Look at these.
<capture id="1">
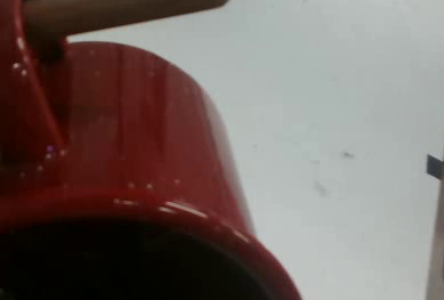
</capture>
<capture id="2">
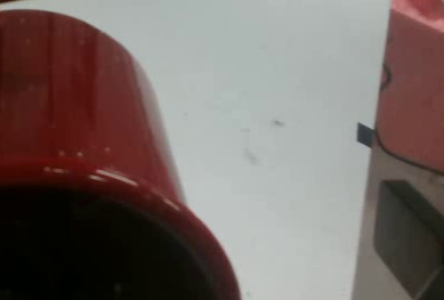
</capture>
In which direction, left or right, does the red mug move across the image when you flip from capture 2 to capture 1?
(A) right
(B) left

A

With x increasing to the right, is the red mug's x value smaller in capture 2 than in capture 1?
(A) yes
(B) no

A

